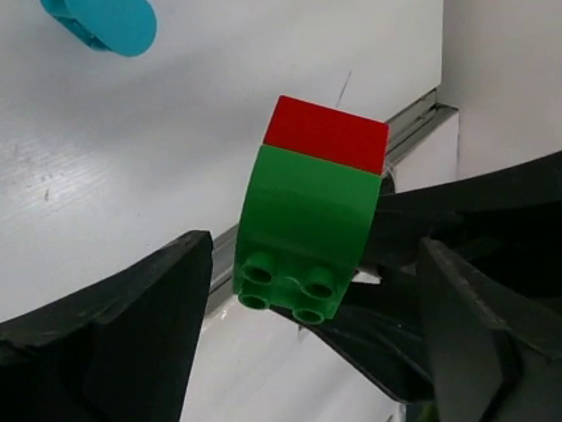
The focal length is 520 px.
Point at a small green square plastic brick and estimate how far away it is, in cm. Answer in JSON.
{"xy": [307, 216], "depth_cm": 13.2}
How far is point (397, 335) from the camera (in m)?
0.17
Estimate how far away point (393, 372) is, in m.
0.19
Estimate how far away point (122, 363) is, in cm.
9.1
